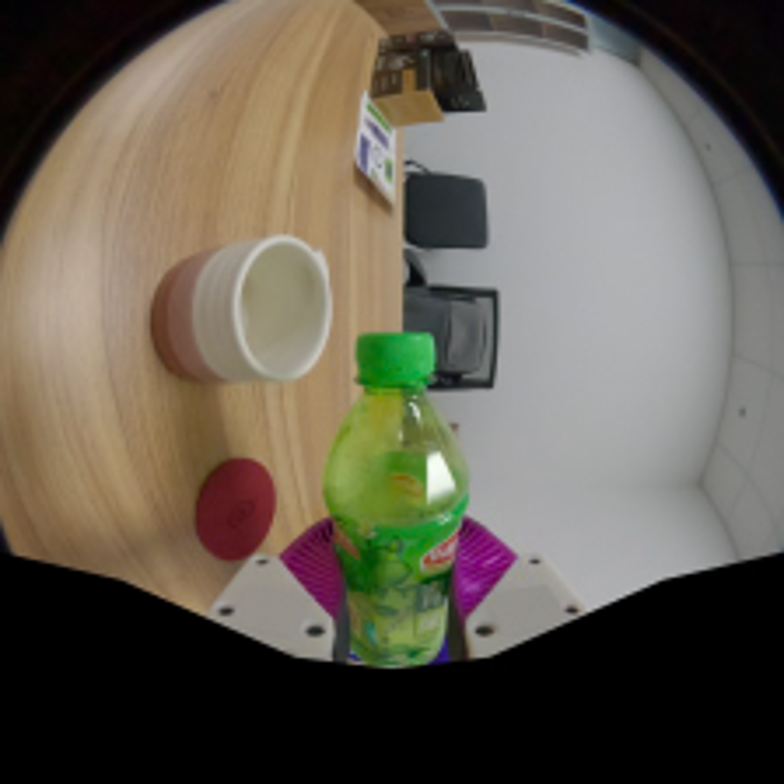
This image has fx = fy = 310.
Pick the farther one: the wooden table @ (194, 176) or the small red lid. small red lid
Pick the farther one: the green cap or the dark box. dark box
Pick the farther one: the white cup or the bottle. white cup
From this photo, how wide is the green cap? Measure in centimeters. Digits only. 1.7
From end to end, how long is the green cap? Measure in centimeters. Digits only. 2.5
